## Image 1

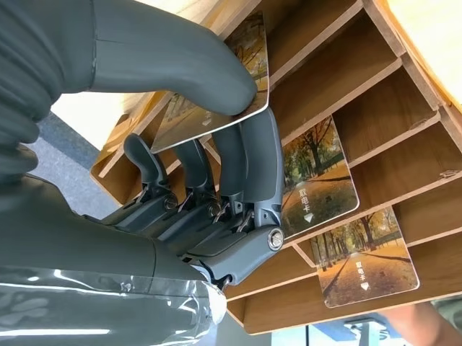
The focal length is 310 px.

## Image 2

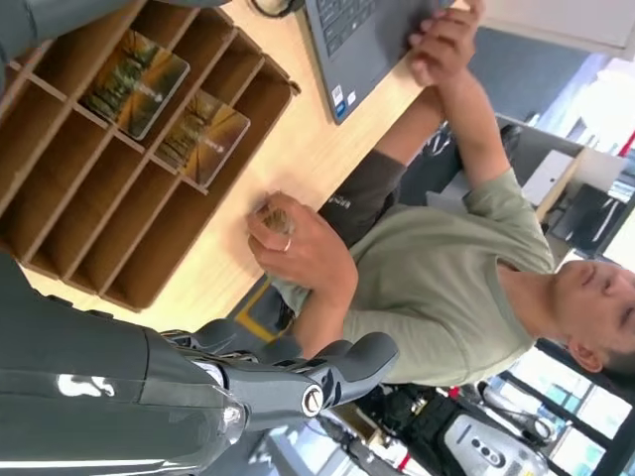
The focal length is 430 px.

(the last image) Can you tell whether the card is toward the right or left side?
left
